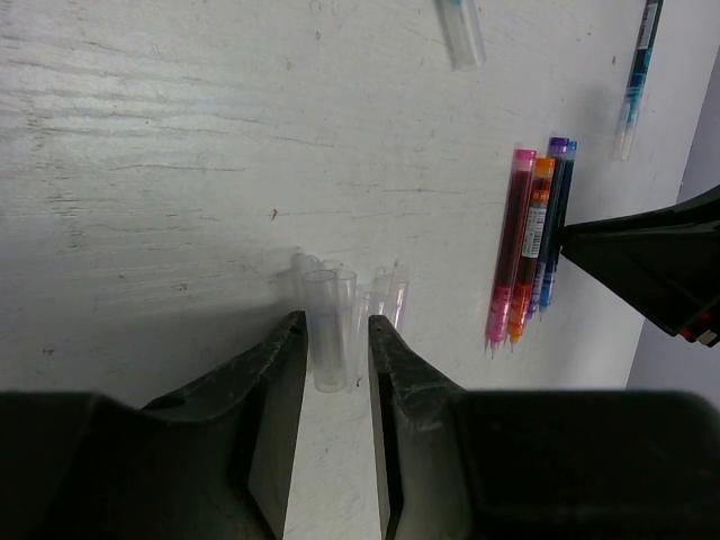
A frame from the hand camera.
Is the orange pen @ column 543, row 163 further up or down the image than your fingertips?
Up.

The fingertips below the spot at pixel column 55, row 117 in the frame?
Yes.

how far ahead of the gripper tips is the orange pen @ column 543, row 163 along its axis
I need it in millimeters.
About 127 mm.

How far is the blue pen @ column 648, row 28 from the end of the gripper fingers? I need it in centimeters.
About 34.9 cm.

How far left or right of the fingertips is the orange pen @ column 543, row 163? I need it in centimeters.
11.4 cm to the right.

